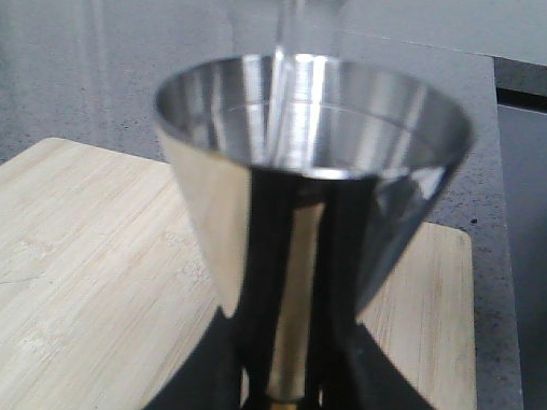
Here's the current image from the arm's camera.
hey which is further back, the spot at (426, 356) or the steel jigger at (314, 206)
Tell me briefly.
The farther one is the spot at (426, 356).

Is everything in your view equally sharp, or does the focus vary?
The focus varies, as the object closest to the camera looks blurry while the surfaces behind it are clearer.

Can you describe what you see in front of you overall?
A shiny metal cup with a flared rim fills the middle of my view, very close to the camera. Behind it, a pale wooden board rests on a dark grey speckled countertop.

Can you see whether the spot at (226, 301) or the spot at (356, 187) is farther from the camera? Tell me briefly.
I'd go with the spot at (226, 301).

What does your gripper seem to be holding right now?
It seems to be holding a shiny, cone-shaped metal cup that looks like a jigger.

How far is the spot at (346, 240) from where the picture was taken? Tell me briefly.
Close to 6.7 cm.

